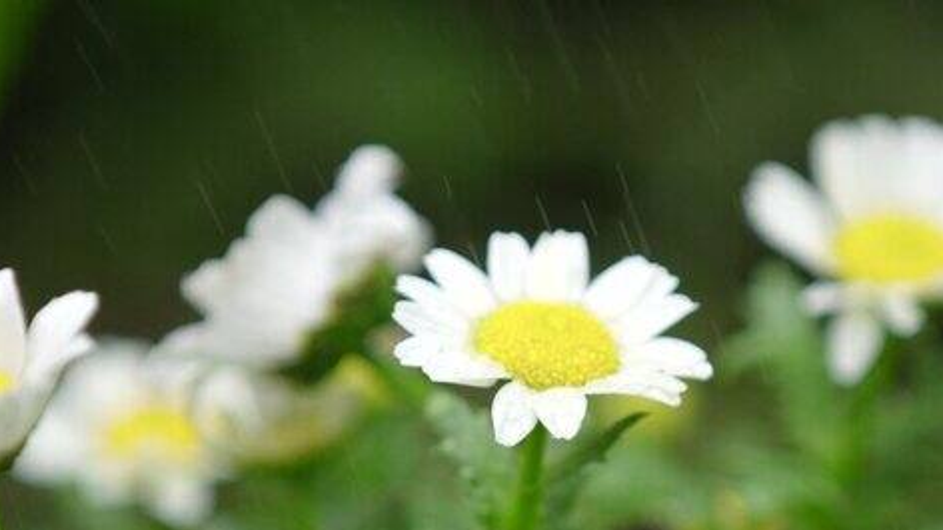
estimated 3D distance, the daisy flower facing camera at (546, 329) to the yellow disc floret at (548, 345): 0.3 cm
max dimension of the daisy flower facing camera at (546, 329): 3.2 cm
